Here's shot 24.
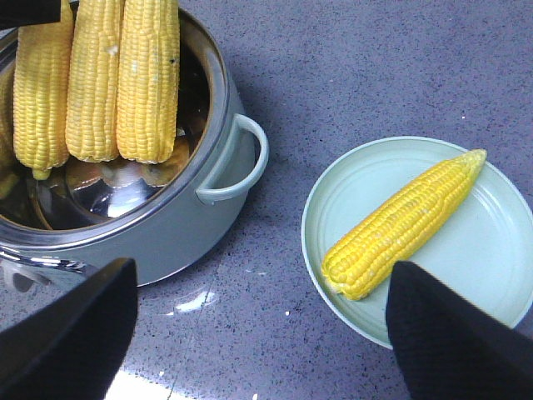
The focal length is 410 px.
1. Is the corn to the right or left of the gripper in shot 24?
Right
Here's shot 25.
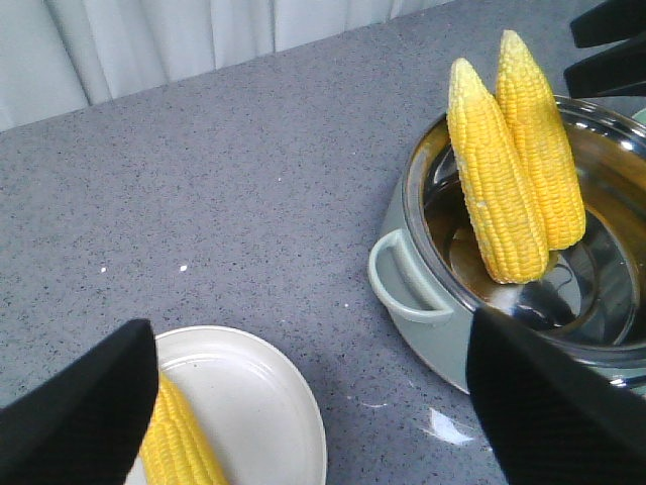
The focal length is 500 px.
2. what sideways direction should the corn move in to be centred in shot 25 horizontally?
Left
